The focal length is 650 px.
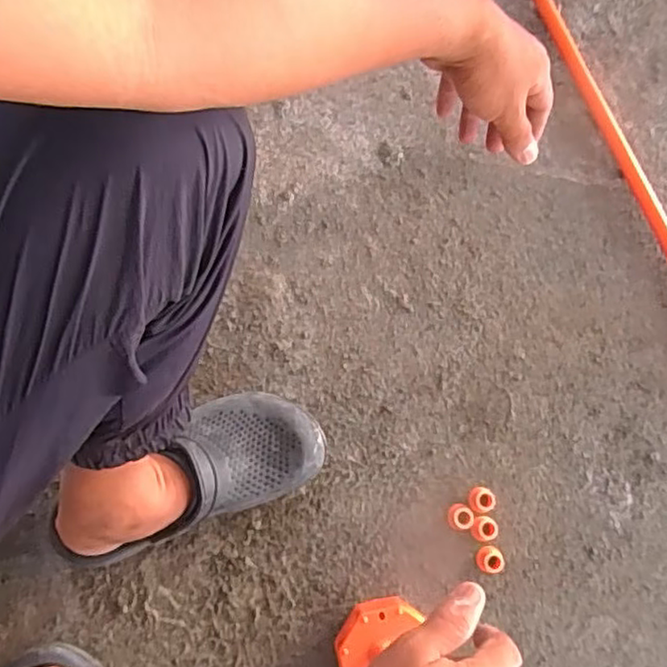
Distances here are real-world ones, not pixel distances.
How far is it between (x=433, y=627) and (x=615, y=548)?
40.9 cm

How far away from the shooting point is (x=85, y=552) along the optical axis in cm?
63.3

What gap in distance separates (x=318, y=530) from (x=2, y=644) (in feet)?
1.120

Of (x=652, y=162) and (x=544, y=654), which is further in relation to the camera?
(x=652, y=162)

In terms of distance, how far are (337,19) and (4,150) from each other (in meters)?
0.159

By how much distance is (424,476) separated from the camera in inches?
28.33

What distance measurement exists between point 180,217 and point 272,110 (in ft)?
1.848

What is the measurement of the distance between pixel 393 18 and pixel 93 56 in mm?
179

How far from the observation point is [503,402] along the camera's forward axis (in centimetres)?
74.0

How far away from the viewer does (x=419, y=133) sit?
82.1cm

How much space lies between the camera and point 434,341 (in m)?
0.755

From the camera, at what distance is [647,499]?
715mm

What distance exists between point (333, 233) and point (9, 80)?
58.7 cm

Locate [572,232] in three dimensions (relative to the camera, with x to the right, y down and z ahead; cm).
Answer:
(29.4, -12.4, 79.5)

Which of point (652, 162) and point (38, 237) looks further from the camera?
point (652, 162)

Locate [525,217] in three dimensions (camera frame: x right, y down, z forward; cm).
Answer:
(23.8, -14.3, 80.0)

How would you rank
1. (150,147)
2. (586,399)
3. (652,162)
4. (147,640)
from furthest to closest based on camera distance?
(652,162) > (586,399) > (147,640) > (150,147)

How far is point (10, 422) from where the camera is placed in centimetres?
34.1

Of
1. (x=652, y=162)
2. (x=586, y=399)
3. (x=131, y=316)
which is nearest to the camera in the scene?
(x=131, y=316)

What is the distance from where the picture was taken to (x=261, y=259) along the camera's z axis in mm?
775

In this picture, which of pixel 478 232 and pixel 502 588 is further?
pixel 478 232

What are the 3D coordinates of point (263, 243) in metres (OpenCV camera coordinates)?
(-0.084, -0.109, 0.780)

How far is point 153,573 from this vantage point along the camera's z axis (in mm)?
689
